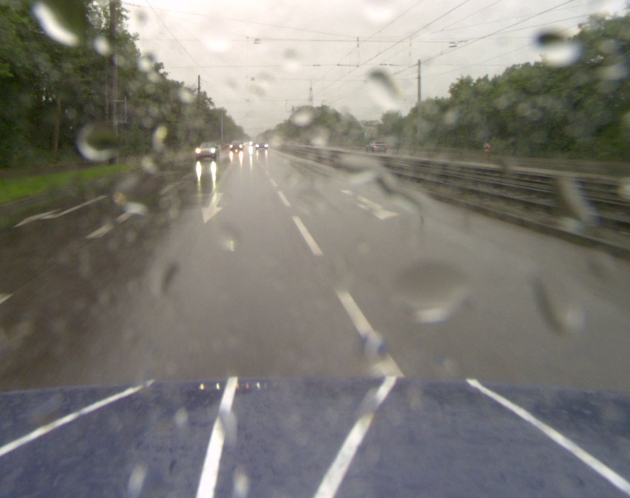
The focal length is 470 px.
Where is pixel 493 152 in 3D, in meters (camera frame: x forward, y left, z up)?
(48.66, -16.96, 9.79)

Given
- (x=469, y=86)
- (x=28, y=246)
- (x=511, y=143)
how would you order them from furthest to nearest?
(x=469, y=86) > (x=511, y=143) > (x=28, y=246)

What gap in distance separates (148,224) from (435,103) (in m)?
57.2

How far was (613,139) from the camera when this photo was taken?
35.1 m

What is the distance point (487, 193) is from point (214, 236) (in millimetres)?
9458

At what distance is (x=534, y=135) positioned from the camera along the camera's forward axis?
41933mm

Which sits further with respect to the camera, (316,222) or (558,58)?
(558,58)

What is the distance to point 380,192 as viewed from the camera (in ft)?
47.9

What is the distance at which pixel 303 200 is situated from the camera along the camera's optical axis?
12.2 metres

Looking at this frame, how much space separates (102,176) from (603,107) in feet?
112

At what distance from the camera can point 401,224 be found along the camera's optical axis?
936cm

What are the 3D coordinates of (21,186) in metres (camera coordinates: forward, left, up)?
(15.17, 10.54, 2.04)

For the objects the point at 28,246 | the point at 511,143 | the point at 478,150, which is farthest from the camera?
the point at 478,150

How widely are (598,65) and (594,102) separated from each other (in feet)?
17.8

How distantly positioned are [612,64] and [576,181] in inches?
929

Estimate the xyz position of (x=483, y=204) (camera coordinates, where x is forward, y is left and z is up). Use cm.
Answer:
(1240, -399, 120)

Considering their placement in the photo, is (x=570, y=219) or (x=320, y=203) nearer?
(x=570, y=219)

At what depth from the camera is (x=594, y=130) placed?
36.7 meters

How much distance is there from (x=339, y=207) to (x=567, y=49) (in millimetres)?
36046

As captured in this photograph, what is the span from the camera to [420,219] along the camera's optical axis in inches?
392

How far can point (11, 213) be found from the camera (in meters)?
10.8

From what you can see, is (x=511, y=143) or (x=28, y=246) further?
(x=511, y=143)

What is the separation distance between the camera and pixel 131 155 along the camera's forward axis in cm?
3908
